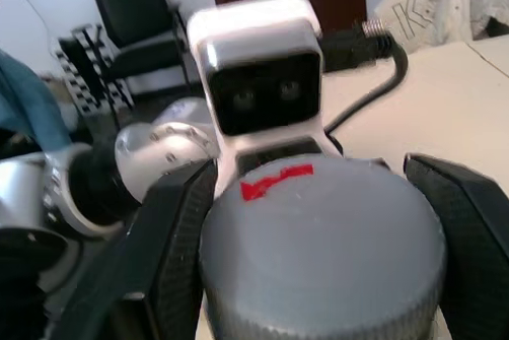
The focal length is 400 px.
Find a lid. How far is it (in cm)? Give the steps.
Position in the image: (322, 251)
Opposite edges: (200, 251), (442, 273)
Size in the image = √((442 - 200)² + (273 - 251)²) = 243 px
Physical size ≈ 4.5 cm
Depth = focal length × physical size / size in the image = 400 × 4.5 / 243 = 7.4 cm
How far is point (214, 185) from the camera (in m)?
0.097
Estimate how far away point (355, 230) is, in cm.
7.5
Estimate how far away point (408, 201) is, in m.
0.081
